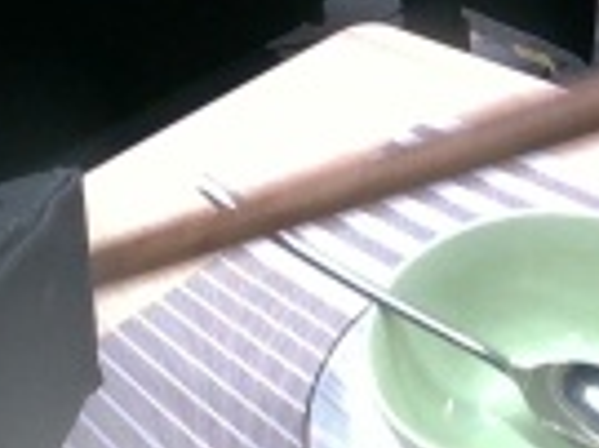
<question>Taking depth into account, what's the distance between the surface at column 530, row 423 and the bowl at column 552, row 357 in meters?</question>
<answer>0.03 metres</answer>
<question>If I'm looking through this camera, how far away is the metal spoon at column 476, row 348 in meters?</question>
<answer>0.34 metres</answer>
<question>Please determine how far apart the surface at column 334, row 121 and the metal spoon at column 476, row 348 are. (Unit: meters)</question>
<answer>0.26 metres</answer>
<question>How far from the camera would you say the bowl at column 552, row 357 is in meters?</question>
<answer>0.37 metres</answer>
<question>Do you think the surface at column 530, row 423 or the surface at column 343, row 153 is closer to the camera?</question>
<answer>The surface at column 530, row 423</answer>
